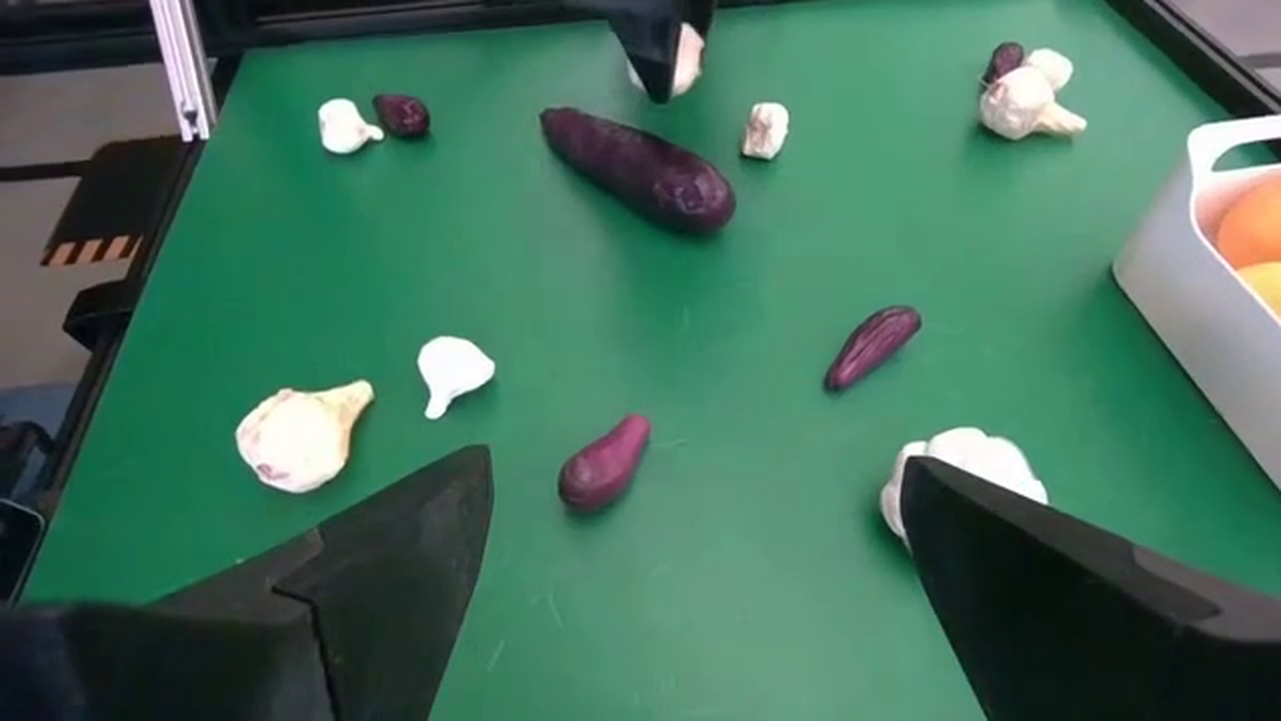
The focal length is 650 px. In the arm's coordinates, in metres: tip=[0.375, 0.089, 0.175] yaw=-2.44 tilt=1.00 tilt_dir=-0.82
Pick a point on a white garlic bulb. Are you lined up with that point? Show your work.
White garlic bulb: at (767, 121)
Where the gripper would land if it went straight down: (709, 680)
Offset right in the image: about 0.056 m
Offset up in the image: about 0.322 m
Image right, in the arm's axes = (cos(yaw), sin(yaw)) = (cos(-2.44), sin(-2.44)) = (-0.764, -0.645)
Image up, in the arm's axes = (-sin(yaw), cos(yaw)) = (0.645, -0.764)
Move = offset right * image right + offset up * image up = 0.056 * (-0.764, -0.645) + 0.322 * (0.645, -0.764) = (0.165, -0.282) m
Target = tip + move = (0.375, 0.089) + (0.165, -0.282) = (0.540, -0.193) m
Length of the move = sqrt(0.165^2 + (-0.282)^2) = 0.327 m
Lined up (within 0.02 m)? 0.327 >= 0.02, so no
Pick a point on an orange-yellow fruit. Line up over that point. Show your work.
Orange-yellow fruit: at (1247, 239)
Where the gripper would land if it went straight down: (709, 680)
Offset right in the image: about 0.295 m
Offset up in the image: about 0.204 m
Image right, in the arm's axes = (cos(yaw), sin(yaw)) = (cos(-2.44), sin(-2.44)) = (-0.764, -0.645)
Image up, in the arm's axes = (-sin(yaw), cos(yaw)) = (0.645, -0.764)
Move = offset right * image right + offset up * image up = 0.295 * (-0.764, -0.645) + 0.204 * (0.645, -0.764) = (-0.094, -0.346) m
Target = tip + move = (0.375, 0.089) + (-0.094, -0.346) = (0.281, -0.257) m
Length of the move = sqrt((-0.094)^2 + (-0.346)^2) = 0.359 m
Already lined up (within 0.02 m)? 0.359 >= 0.02, so no
